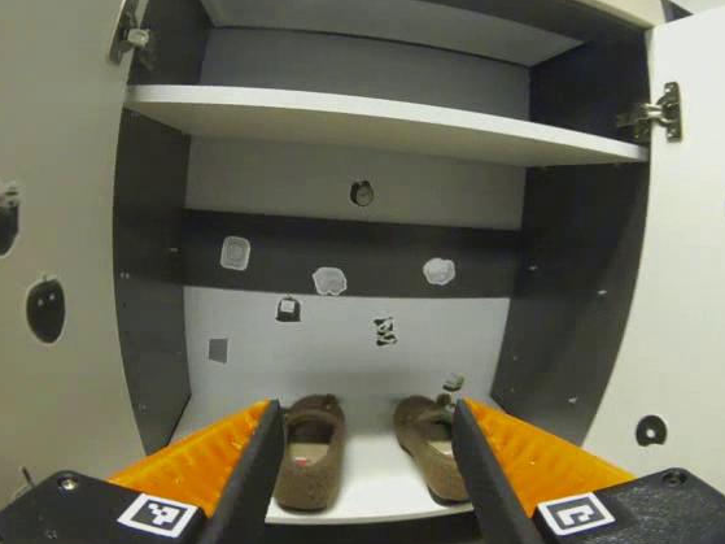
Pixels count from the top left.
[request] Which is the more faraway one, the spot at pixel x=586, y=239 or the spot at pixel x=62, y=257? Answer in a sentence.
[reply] My answer is the spot at pixel x=586, y=239.
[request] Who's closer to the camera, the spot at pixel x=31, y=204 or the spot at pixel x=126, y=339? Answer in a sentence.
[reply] The nearer one is the spot at pixel x=31, y=204.
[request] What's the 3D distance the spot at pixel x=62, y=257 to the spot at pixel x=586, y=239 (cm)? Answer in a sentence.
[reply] I get 49.1 cm.
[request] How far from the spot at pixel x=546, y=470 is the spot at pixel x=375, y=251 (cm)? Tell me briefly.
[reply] Best guess: 49.3 cm.
